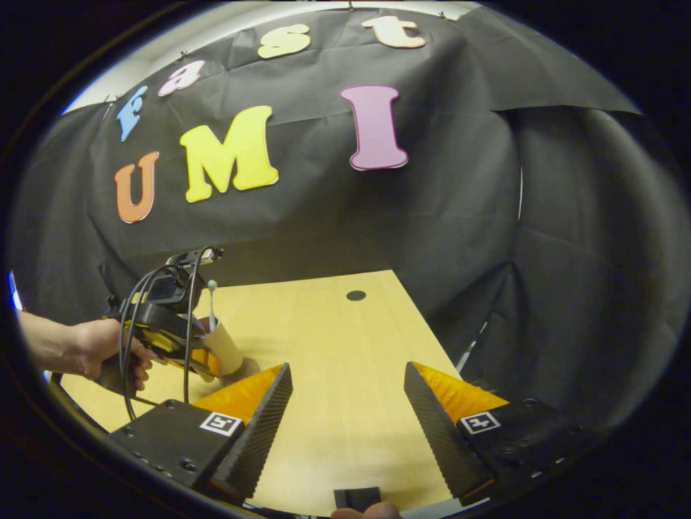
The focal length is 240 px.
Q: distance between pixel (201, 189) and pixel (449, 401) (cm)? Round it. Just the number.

87

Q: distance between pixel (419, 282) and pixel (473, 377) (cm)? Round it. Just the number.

62

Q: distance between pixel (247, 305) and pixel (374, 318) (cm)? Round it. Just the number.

36

